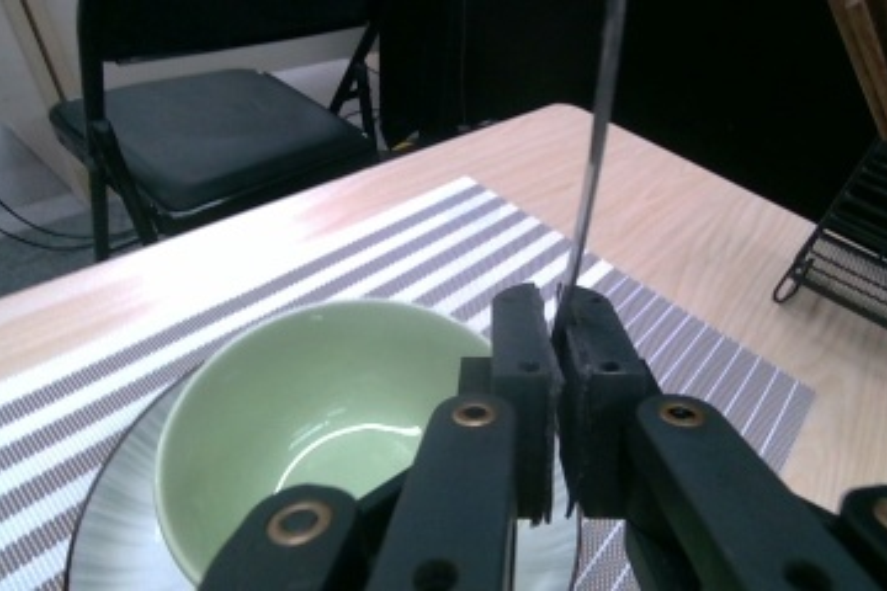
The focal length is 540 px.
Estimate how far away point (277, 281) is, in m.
0.322
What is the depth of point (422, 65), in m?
1.429
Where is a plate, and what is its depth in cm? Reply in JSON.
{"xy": [119, 560], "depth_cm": 18.4}
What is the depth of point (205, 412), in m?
0.182
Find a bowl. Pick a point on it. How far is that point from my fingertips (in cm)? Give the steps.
Where the fingertips would meet: pixel (541, 330), depth ≈ 11.4 cm
Bowl: pixel (304, 407), depth ≈ 22.3 cm
Forward = object depth - fingertip depth = 22.3 - 11.4 = 10.9 cm
Right of the fingertips ≈ -9.0 cm
Down from the fingertips ≈ 3.9 cm
Distance = sqrt(forward^2 + right^2 + down^2) = sqrt(10.9^2 + (-9.0)^2 + 3.9^2) = 14.7 cm
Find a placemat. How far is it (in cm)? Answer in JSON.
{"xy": [454, 247], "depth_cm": 37.4}
